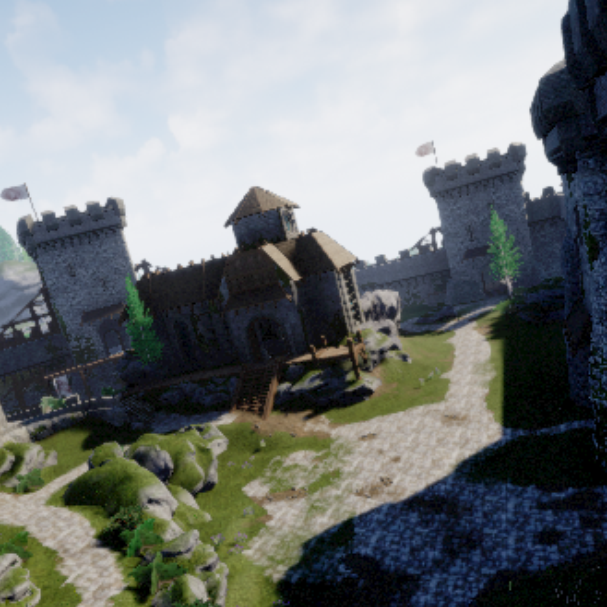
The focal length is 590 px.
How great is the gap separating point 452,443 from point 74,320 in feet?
164

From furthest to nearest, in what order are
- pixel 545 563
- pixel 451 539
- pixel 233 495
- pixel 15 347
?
pixel 15 347, pixel 233 495, pixel 451 539, pixel 545 563

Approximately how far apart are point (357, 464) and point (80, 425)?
2586 centimetres

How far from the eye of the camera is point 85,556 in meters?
24.0

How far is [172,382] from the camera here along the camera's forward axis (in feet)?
163

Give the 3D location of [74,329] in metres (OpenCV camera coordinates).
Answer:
(-26.72, 3.40, 67.83)

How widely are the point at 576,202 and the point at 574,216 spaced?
218cm

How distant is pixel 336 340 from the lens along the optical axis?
5001 centimetres

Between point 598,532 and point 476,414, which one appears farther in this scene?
point 476,414

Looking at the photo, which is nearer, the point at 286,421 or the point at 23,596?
the point at 23,596

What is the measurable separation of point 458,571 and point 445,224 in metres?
60.4

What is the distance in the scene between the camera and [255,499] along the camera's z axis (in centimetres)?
3132

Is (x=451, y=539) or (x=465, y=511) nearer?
(x=451, y=539)

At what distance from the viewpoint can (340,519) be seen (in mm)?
26855

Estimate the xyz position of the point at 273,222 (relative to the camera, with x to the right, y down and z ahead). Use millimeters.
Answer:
(-2607, -6402, 50838)

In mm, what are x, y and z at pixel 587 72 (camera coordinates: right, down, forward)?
(6489, -5144, 14675)

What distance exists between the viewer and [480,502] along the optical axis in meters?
26.0

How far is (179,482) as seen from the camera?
33.2 meters

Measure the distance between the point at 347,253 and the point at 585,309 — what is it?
26158 mm

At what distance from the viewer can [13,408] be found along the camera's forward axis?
66.3m

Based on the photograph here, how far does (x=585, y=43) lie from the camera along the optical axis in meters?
13.5

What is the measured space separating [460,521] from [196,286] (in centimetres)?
3482

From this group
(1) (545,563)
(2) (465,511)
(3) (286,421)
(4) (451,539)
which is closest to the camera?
(1) (545,563)
